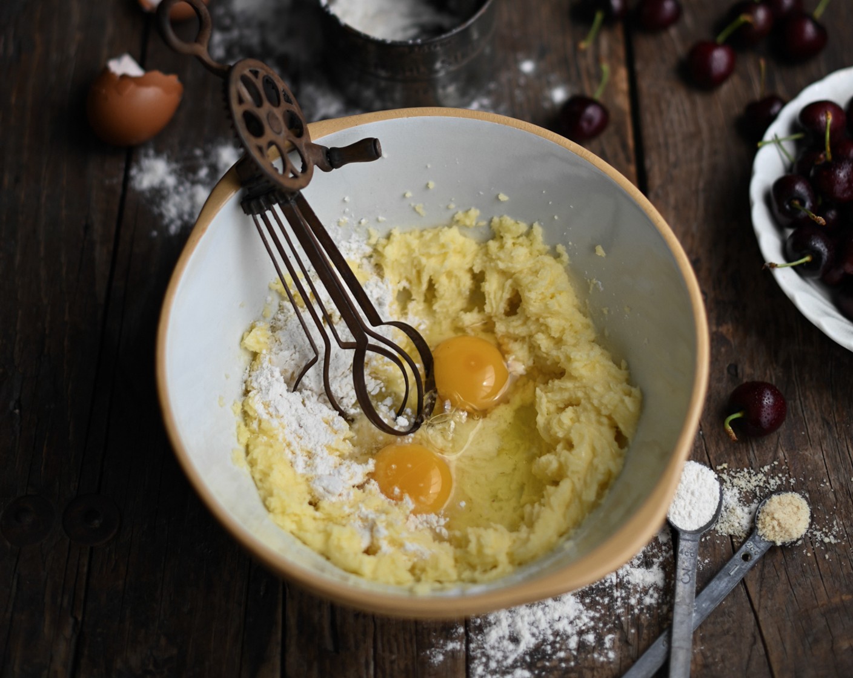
Input: Does the width of the ceramic mixing bowl exceed 20 cm?
Output: yes
Input: Okay, and how long is the egg yolk seen at (414, 476)? Round it.
Output: 4 cm
Input: Let's figure out how wide the cracked brown eggshell seen at (131, 105) is. Round it.
Output: 5 cm
Input: what depth is the dark red cherry seen at (585, 112) at
Round it.
Output: 58 cm
Input: Length of the straight line joining the egg yolk seen at (414, 476) and the cracked brown eggshell seen at (131, 105)? Round it.
Output: 24 cm
Input: Estimate how far from the lens the ceramic mixing bowl is. Round it.
Output: 52 cm
